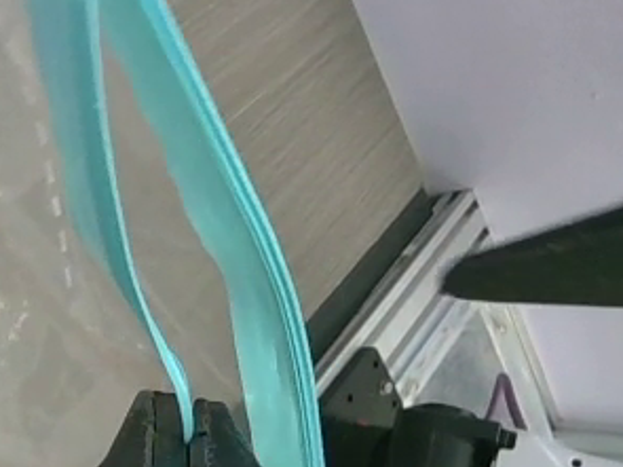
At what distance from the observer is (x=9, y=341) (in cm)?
42.0

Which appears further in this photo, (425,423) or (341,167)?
(341,167)

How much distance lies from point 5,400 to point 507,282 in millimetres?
308

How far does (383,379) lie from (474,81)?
25.5 centimetres

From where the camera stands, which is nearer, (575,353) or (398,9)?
(398,9)

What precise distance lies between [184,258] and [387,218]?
8.98 inches

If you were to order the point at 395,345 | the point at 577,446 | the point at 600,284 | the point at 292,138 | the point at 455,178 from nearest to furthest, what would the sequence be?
the point at 600,284 < the point at 292,138 < the point at 395,345 < the point at 455,178 < the point at 577,446

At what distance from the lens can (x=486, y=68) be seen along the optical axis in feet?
2.301

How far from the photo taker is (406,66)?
0.732 metres

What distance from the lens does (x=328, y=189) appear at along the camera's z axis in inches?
25.16

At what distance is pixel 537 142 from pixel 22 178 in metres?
0.447

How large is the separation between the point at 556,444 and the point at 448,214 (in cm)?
29.0

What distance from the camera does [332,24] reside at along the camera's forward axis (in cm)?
66.0

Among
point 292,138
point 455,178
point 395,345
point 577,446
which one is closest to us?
point 292,138

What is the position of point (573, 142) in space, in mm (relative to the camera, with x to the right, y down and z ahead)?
(207, -71, 704)

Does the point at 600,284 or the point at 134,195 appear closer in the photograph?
the point at 600,284

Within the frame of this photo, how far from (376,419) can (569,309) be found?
0.830 ft

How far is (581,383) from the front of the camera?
33.23 inches

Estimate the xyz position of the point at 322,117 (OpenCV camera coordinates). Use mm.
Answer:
(6, -86, 639)

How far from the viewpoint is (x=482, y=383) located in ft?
2.569

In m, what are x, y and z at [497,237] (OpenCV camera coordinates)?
(0.170, 0.006, 0.800)

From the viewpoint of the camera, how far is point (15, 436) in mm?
415

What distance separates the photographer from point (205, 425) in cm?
12.4
